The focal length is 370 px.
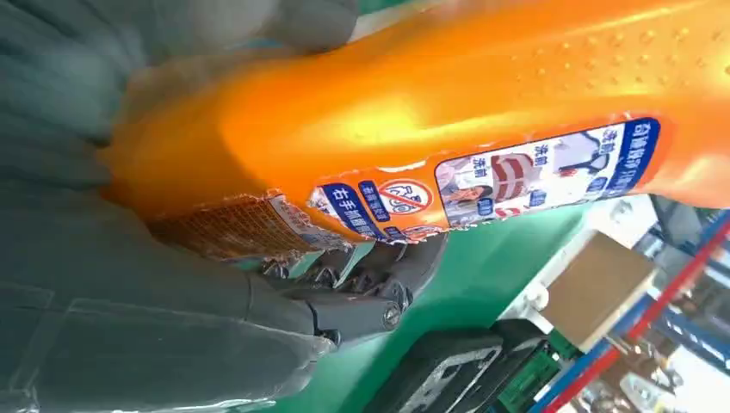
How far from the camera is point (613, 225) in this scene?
2.552 ft

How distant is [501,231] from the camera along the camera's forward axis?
1.580 feet

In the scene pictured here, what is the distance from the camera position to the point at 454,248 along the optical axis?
43.0 centimetres

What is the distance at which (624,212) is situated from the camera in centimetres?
74.3
